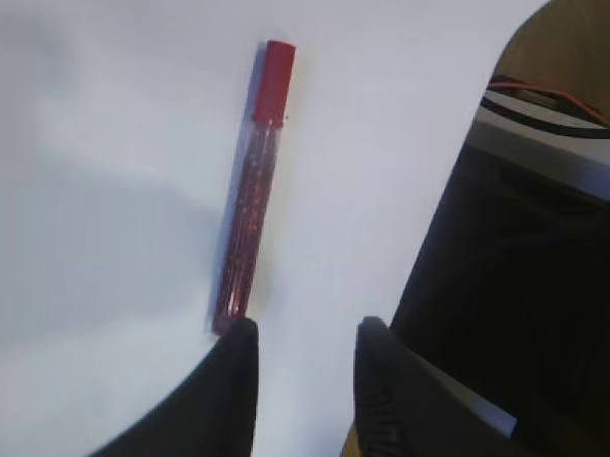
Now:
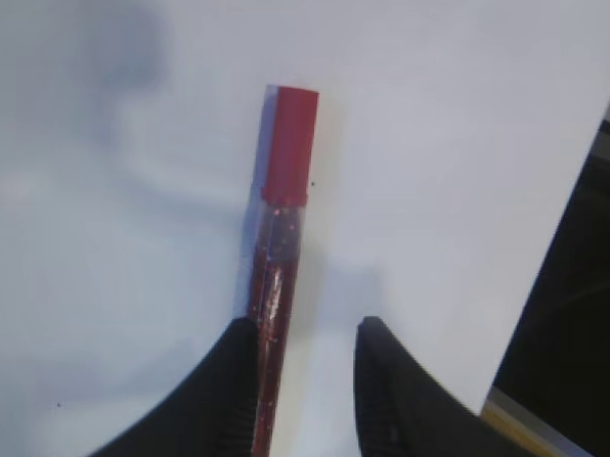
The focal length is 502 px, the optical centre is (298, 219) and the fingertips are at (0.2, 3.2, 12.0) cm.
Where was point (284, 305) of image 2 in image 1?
[262, 201]
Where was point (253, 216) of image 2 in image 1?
[243, 134]
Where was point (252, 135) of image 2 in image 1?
[246, 76]
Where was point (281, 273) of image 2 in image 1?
[262, 178]
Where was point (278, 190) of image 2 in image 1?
[264, 114]
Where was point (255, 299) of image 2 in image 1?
[242, 194]
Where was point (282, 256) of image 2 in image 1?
[263, 164]
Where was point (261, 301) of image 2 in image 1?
[246, 195]
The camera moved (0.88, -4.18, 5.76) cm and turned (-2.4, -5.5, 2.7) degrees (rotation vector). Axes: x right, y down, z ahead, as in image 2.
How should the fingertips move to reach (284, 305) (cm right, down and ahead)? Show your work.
Match in image 1: (262, 201)
Lens distortion: small
Without the rotation = (262, 201) rotated by (2.4, 5.5, -2.7) degrees = (309, 181)
Shift in y = 181 - 305 = -124 px
Pixels from centre = 181 - 219 = -38 px
Depth = (focal length * move down - pixels from centre * move ahead) / shift = (502 * (-4.18) - (-38) * 5.76) / (-124) = (-2098.36 - (-218.88)) / (-124) = -1879.48 / (-124) = 15.2 cm
Right of the camera = (x - centre x) * depth / focal length = (284 - 298) * 15.2 / 502 = -0.4 cm
Down from the camera = (y - centre y) * depth / focal length = (305 - 219) * 15.2 / 502 = 2.6 cm
From the fingertips = (right, down, depth) - fingertips = (-0.4, 2.6, 15.2) - (0.2, 3.2, 12.0) = (-0.6, -0.6, 3.2) cm
Is that point where the fingertips would close? no
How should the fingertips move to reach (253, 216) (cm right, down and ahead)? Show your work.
Match in image 1: (243, 134)
Lens distortion: small
Without the rotation = (243, 134) rotated by (2.4, 5.5, -2.7) degrees = (287, 114)
Shift in y = 114 - 216 = -102 px
Pixels from centre = 114 - 219 = -105 px
Depth = (focal length * move down - pixels from centre * move ahead) / shift = (502 * (-4.18) - (-105) * 5.76) / (-102) = (-2098.36 - (-604.8)) / (-102) = -1493.56 / (-102) = 14.6 cm
Right of the camera = (x - centre x) * depth / focal length = (253 - 298) * 14.6 / 502 = -1.3 cm
Down from the camera = (y - centre y) * depth / focal length = (216 - 219) * 14.6 / 502 = -0.1 cm
From the fingertips = (right, down, depth) - fingertips = (-1.3, -0.1, 14.6) - (0.2, 3.2, 12.0) = (-1.5, -3.3, 2.6) cm
Is that point where the fingertips would close? no
